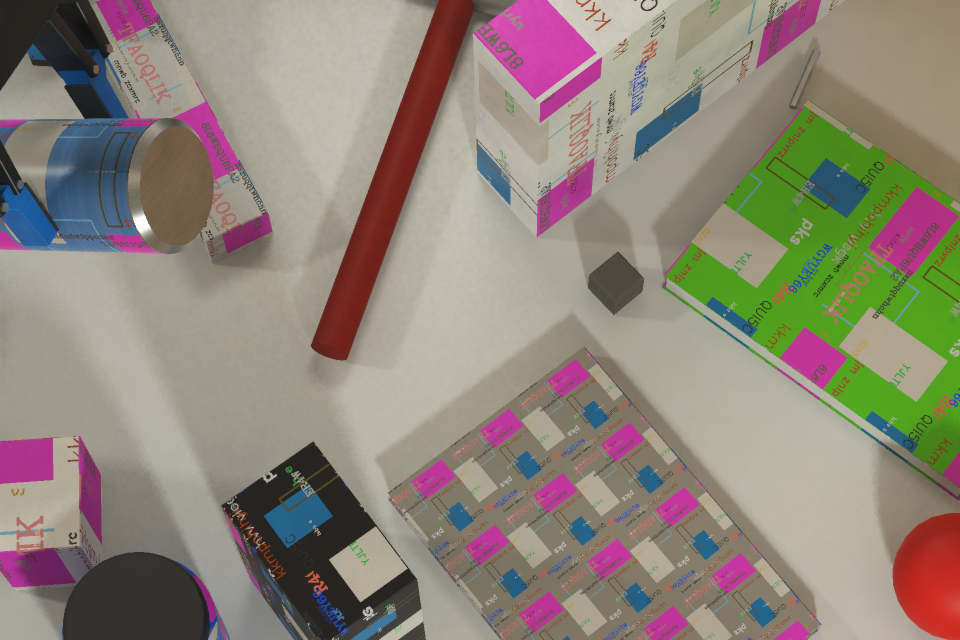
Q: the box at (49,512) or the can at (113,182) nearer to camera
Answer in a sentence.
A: The can is closer.
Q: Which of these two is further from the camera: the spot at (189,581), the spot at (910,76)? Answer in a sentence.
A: The spot at (910,76) is the farther one.
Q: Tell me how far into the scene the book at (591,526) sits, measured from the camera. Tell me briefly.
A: Approximately 1.5m.
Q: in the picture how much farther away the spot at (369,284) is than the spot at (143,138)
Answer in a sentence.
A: My estimate is 0.4m.
